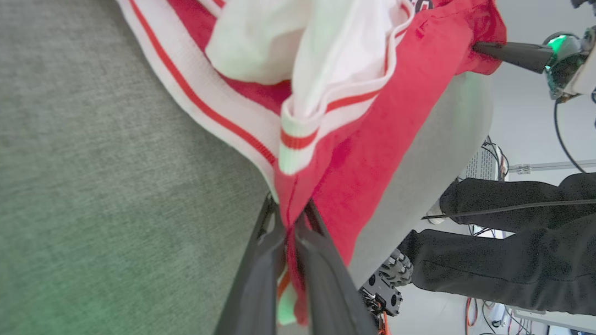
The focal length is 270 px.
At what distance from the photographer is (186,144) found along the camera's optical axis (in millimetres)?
108

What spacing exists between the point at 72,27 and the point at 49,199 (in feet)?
0.188

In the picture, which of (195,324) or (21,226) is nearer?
(21,226)

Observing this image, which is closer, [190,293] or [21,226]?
[21,226]

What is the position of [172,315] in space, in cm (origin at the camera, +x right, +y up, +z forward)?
(-5.1, -6.0, 11.1)

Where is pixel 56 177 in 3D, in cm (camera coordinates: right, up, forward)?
(-7.8, -0.3, 8.4)

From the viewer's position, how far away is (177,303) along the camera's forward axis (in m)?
0.112

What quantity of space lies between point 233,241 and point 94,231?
0.054 m

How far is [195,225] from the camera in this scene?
114 millimetres

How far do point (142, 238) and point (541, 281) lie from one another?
0.878m

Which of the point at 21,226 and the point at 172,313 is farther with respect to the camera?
the point at 172,313

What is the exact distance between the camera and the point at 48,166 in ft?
0.270

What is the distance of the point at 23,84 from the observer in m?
0.077

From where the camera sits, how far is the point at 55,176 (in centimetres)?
8.4

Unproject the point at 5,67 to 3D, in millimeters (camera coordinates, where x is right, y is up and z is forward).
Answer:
(-88, 30, 75)

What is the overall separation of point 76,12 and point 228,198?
0.087 metres

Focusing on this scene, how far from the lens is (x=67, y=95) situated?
84mm

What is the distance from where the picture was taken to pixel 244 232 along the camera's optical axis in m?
0.129

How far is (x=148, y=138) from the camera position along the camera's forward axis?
10.0cm

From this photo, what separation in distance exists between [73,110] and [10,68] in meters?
0.020

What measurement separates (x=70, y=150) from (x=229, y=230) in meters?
0.067
